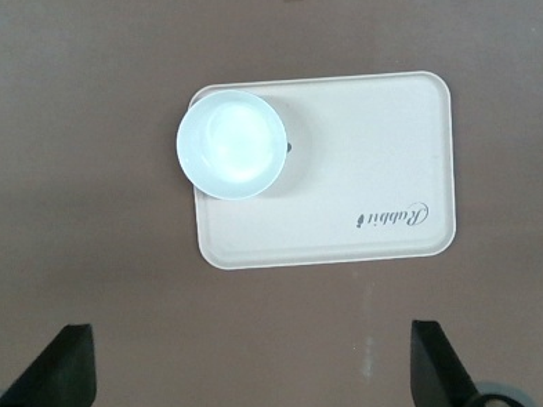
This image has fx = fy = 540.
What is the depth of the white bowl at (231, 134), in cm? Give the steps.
Physical span ≈ 12.1 cm
Opposite edges: (232, 90), (232, 199)
Span in the image = 199 - 90 = 109 px
Distance from the camera = focal length · physical span / span in the image = 540 · 12.1 / 109 = 59.9 cm
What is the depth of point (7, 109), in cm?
62.7
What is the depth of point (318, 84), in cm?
62.6
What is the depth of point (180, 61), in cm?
62.4
